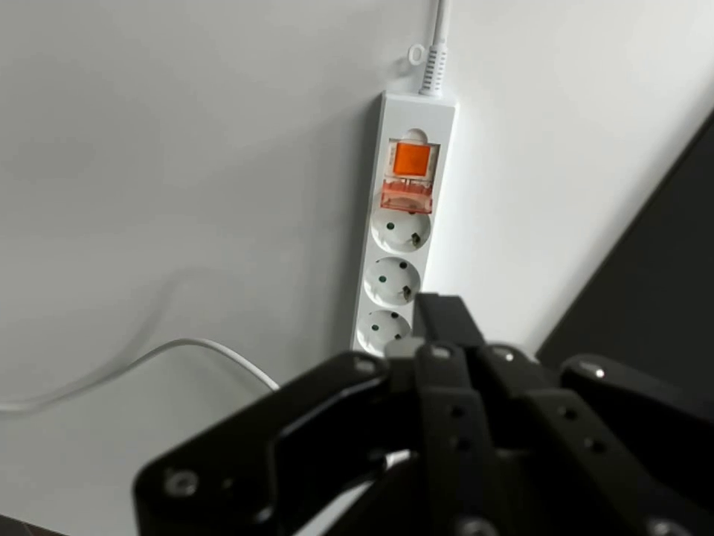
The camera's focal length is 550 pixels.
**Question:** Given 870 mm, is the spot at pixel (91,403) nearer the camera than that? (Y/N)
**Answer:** Y

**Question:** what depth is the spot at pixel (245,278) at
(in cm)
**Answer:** 44.3 cm

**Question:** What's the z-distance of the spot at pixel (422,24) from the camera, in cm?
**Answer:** 35.9 cm

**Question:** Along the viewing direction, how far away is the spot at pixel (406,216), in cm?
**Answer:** 37.3 cm

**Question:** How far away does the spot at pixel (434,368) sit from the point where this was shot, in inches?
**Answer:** 4.8 in

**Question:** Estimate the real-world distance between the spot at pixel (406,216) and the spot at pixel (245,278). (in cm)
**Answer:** 14.9 cm

